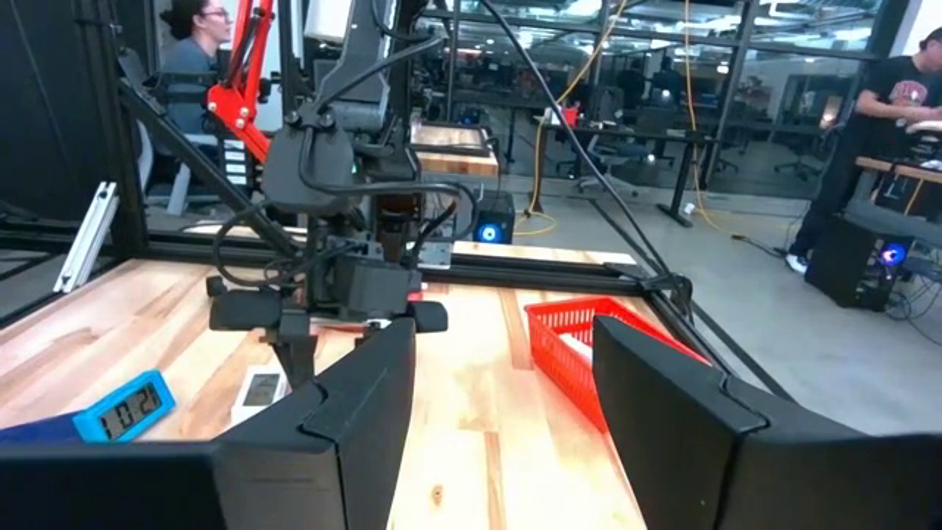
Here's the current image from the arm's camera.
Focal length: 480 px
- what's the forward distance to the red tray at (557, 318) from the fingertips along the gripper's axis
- Approximately 0.36 metres
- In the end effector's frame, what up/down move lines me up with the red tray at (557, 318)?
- 0.18 metres down
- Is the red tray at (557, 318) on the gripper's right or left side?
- Right
